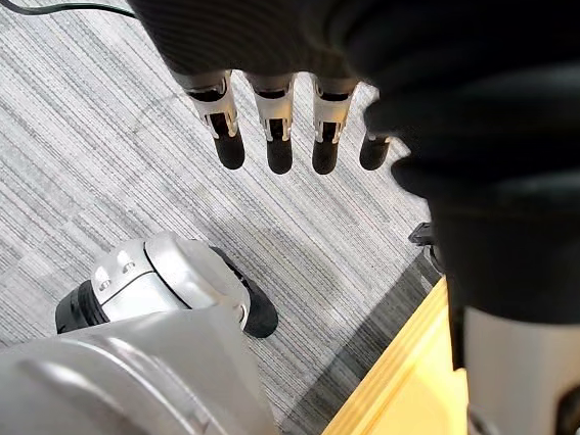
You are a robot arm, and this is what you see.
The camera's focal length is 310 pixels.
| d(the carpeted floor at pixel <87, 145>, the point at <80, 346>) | 48.5 cm |
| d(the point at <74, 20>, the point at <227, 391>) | 63.2 cm |
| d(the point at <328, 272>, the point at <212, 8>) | 55.8 cm |
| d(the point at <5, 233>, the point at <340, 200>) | 55.1 cm |
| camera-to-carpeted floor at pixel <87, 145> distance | 50.0 cm |
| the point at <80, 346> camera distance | 11.5 cm |
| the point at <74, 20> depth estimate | 50.8 cm |
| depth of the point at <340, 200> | 62.2 cm |
